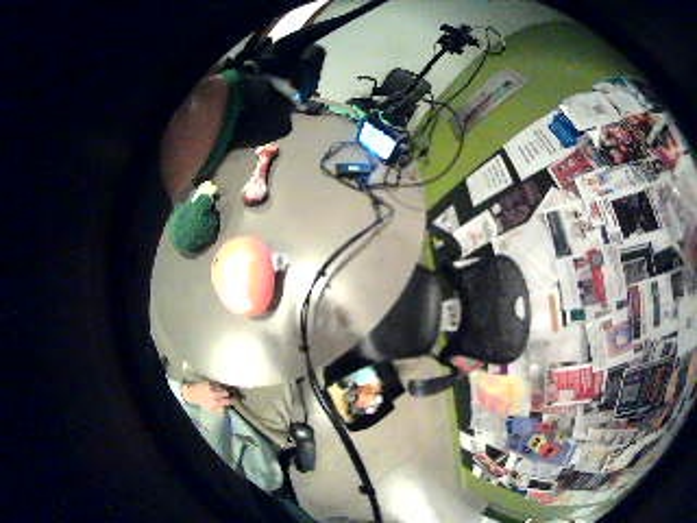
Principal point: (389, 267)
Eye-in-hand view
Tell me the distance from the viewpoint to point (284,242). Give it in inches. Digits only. 12
